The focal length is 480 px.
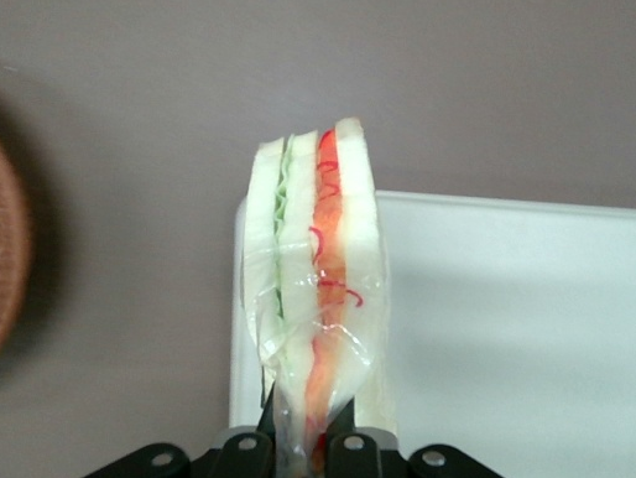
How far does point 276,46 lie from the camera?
14.98 inches

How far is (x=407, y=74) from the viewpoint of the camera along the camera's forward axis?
376mm

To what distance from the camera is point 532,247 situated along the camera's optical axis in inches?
15.05

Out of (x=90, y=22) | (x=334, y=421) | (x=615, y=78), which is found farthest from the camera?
(x=90, y=22)

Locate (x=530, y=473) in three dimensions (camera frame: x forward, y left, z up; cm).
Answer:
(40.5, -18.8, -20.8)

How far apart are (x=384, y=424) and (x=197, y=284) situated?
0.917 ft

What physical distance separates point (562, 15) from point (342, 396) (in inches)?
14.30

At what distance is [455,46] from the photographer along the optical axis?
370 mm

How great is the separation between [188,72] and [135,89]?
4.5cm

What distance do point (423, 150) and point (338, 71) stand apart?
0.092 m

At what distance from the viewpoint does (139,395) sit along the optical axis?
423 millimetres

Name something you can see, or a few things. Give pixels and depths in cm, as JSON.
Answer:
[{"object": "tray", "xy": [535, 344], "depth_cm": 39.2}, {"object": "sandwich", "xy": [318, 269], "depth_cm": 15.0}]

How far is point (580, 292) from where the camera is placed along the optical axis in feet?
1.258

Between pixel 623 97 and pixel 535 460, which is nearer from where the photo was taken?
pixel 623 97

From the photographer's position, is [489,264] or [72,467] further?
[72,467]

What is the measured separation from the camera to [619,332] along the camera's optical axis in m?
0.385

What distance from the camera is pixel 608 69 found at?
1.192ft

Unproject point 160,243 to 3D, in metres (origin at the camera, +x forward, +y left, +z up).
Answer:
(0.405, 0.129, -0.004)
